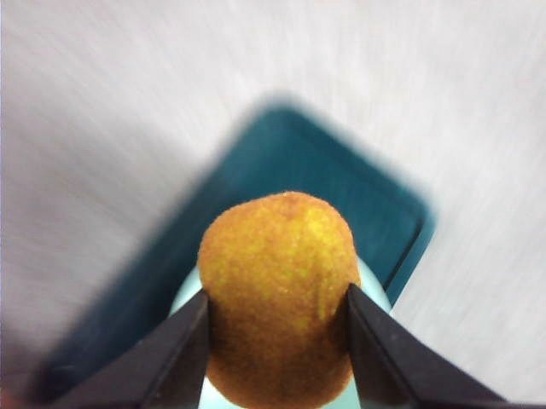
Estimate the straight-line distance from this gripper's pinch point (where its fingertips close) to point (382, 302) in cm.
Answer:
13.4

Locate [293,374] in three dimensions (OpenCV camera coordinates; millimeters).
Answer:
(4, 46, 106)

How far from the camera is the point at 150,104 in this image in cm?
30.1

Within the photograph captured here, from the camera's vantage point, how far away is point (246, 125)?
0.305 metres

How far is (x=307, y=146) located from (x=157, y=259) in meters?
0.142

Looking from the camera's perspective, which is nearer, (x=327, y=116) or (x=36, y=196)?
(x=36, y=196)

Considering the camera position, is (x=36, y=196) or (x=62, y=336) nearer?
(x=62, y=336)

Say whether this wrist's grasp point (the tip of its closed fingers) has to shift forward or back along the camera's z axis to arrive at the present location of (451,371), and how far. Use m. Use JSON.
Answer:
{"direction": "back", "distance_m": 0.048}

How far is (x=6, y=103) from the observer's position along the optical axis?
28.5cm

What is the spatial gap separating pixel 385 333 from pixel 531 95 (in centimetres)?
35.7

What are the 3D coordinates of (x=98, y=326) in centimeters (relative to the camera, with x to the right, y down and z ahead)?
(-11.6, 7.8, 25.0)

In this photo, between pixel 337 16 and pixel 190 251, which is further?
pixel 337 16

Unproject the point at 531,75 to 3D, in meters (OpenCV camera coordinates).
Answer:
(0.234, -0.120, 0.359)

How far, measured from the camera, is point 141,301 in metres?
0.258

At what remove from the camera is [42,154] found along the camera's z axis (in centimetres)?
27.9

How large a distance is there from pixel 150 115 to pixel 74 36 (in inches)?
3.55

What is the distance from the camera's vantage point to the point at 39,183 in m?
0.273

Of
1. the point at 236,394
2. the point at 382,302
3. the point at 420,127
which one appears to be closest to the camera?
the point at 236,394

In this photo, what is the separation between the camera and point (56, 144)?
282 millimetres

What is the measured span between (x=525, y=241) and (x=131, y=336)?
0.990 ft

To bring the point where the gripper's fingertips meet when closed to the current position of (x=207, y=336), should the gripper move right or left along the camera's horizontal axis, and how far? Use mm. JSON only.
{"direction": "left", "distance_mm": 21}

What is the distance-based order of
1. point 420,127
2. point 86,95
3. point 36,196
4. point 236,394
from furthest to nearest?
1. point 420,127
2. point 86,95
3. point 36,196
4. point 236,394

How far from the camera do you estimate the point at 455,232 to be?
0.304 metres

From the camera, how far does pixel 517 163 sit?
0.330 meters

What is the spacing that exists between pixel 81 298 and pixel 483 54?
38.8 cm

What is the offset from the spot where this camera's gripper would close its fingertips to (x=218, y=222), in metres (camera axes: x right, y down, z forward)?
(-0.021, -0.024, 0.002)

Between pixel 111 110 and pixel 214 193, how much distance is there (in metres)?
0.102
